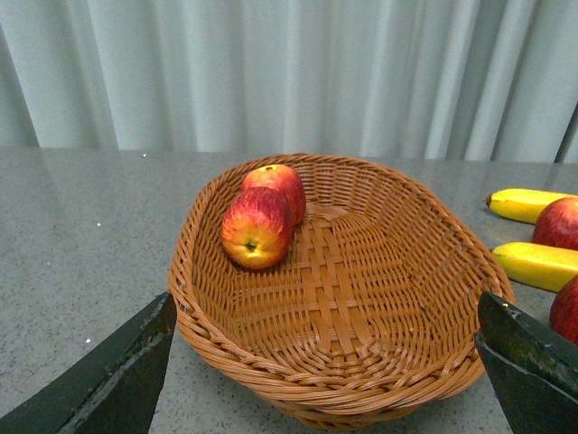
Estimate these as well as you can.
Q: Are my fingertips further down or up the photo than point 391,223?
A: The fingertips are further down in the photo.
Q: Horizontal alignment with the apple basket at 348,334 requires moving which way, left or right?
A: In the photo, the apple basket is found to the right of the gripper.
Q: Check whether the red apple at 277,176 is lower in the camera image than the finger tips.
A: No.
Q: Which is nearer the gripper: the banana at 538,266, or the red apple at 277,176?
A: In the comparison of the banana at 538,266 and the red apple at 277,176, the gripper's nearest is the red apple.
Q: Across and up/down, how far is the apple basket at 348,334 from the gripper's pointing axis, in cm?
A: Aligning the claw with the apple basket at 348,334 in the gripper frame takes 3.6 centimetres to the right and 14.0 centimetres down.
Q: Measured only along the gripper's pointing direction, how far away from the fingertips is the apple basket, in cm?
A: Along the tool axis, the apple basket sits beyond the tool tip by 11.5 centimetres.
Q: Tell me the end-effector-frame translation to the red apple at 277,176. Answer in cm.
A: In gripper coordinates, the offset from the fingertips to the red apple at 277,176 is 2.0 centimetres to the left, 7.5 centimetres down and 26.7 centimetres forward.
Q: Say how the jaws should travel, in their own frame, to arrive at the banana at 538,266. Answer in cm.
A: The hand-frame displacement from the fingertips to the banana at 538,266 is 22.5 centimetres to the right, 13.3 centimetres down and 19.1 centimetres forward.
